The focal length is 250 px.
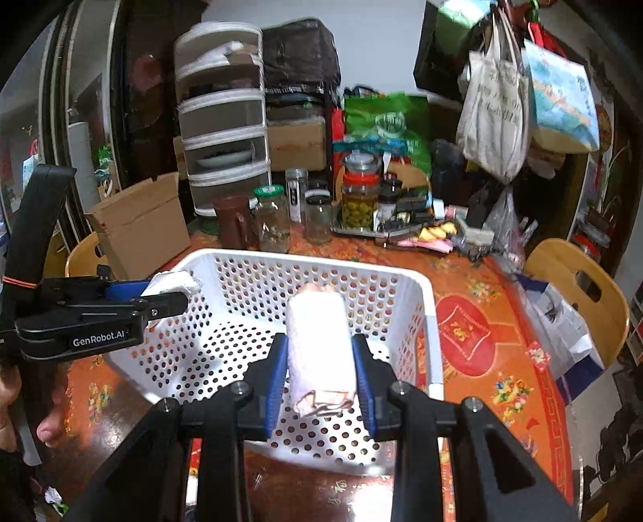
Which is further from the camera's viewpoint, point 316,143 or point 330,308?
point 316,143

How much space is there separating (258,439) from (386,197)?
0.614 metres

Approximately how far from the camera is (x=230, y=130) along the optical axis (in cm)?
48.3

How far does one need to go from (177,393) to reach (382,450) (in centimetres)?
25.6

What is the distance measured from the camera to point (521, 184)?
61.4cm

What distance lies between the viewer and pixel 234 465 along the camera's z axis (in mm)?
45

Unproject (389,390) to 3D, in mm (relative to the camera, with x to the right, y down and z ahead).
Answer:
(24, 39, 75)

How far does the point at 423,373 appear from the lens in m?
0.178

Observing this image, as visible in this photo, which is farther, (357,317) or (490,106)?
(490,106)

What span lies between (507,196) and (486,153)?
168 mm

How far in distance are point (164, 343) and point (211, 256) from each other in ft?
0.441

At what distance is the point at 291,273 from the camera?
0.992ft

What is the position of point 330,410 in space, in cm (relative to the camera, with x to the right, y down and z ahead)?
(0.5, 5.8, 9.5)

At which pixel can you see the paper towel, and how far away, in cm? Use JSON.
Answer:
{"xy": [175, 281], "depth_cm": 17.4}

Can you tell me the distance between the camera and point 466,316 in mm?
362

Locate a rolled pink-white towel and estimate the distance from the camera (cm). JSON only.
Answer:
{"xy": [318, 341], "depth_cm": 11.2}

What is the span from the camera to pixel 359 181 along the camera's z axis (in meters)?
0.533

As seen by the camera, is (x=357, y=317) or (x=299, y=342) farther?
(x=357, y=317)

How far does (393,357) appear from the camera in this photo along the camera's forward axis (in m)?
0.296

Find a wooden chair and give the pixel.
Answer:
[579,293]
